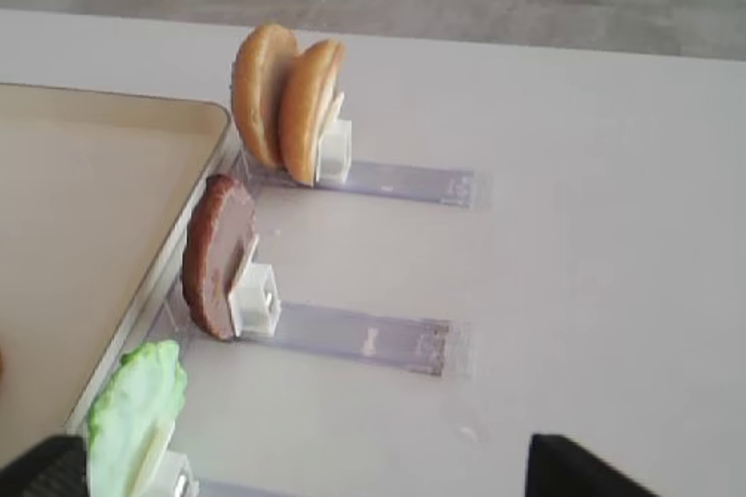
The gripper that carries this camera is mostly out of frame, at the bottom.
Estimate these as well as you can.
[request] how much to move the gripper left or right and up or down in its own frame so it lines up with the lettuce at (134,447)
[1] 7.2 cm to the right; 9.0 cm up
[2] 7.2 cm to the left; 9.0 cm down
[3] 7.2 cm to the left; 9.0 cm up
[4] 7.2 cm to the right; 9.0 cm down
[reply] [2] 7.2 cm to the left; 9.0 cm down
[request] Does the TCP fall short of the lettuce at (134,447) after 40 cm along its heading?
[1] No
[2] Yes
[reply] [1] No
